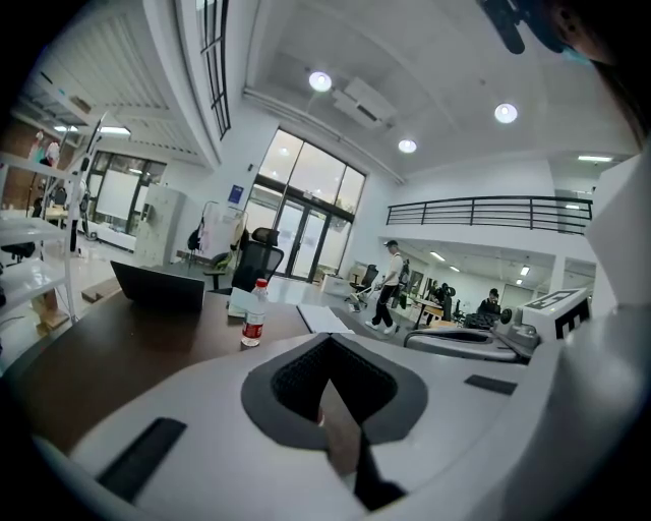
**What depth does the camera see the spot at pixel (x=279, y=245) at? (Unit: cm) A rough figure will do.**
429cm

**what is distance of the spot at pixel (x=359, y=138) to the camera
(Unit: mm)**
4122mm

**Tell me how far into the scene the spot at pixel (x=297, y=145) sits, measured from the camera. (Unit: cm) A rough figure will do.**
403cm

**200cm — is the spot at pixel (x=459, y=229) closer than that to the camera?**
no

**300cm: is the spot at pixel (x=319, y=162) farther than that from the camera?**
yes

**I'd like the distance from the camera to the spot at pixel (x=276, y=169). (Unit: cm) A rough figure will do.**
387cm

